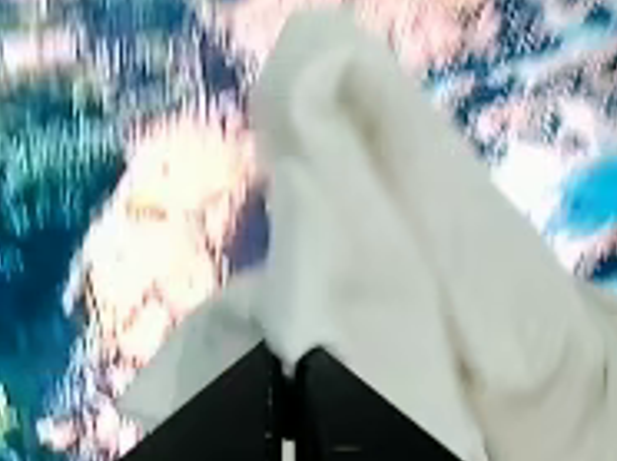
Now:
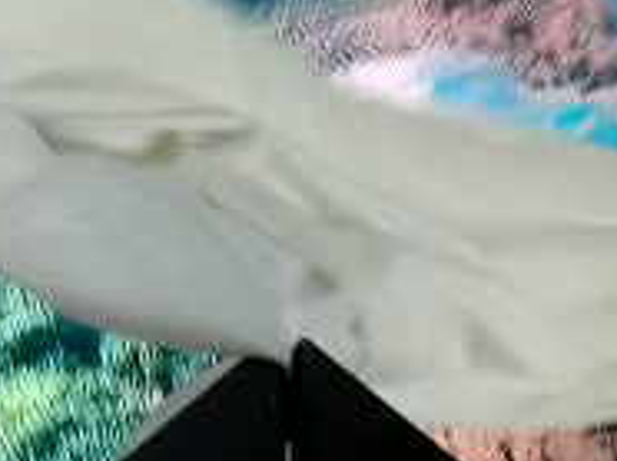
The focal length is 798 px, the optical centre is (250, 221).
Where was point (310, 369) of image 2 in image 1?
on the gripper
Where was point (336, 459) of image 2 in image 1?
on the gripper
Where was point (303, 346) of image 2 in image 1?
on the gripper
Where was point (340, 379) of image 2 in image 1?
on the gripper
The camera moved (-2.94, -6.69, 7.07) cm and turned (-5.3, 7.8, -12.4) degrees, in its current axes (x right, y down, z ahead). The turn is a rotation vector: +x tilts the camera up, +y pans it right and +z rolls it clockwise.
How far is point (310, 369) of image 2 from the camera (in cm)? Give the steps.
In image 1: it moves with the camera, so can't triangulate
Depth ~ 14.0 cm
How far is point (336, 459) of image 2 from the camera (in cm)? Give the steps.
In image 1: it moves with the camera, so can't triangulate
Depth ~ 11.8 cm
